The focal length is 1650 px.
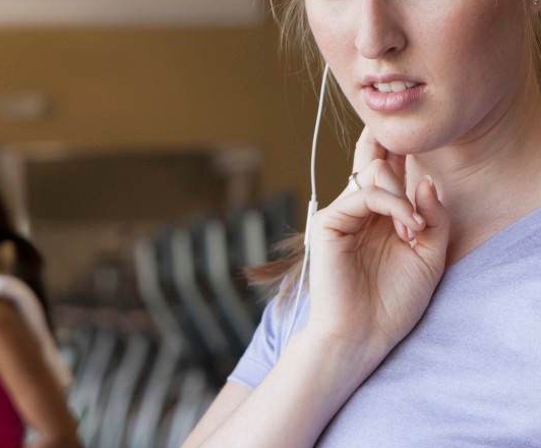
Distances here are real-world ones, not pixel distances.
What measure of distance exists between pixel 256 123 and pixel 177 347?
456 centimetres

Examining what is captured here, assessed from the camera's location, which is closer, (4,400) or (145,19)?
(4,400)

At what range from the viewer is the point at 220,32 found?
11.2 metres

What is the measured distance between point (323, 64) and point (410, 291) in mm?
252

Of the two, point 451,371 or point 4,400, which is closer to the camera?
point 451,371

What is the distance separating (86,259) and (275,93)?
3.06 m

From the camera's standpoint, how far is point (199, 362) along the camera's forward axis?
6.13 metres

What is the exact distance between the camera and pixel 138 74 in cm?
1122

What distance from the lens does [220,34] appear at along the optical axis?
11.2 metres

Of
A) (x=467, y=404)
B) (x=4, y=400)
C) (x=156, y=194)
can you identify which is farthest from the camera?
(x=156, y=194)

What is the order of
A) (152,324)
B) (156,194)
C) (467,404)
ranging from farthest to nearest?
(156,194) → (152,324) → (467,404)

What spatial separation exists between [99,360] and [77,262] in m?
1.04

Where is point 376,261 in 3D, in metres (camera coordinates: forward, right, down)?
(0.90, 0.06, 0.02)

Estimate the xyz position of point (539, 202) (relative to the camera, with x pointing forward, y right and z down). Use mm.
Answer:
(898, 146, -12)

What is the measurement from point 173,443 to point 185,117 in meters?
5.07

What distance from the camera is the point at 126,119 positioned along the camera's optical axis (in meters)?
11.2

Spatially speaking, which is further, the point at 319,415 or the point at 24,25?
the point at 24,25

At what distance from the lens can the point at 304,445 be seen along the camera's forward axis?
886 millimetres

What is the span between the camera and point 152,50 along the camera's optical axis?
36.7ft

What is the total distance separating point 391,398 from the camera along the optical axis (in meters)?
0.86

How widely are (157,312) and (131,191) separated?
13.5ft

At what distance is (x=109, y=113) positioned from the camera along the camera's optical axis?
11195mm

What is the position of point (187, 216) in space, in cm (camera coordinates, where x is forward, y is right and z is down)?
(1110, -56, -5)
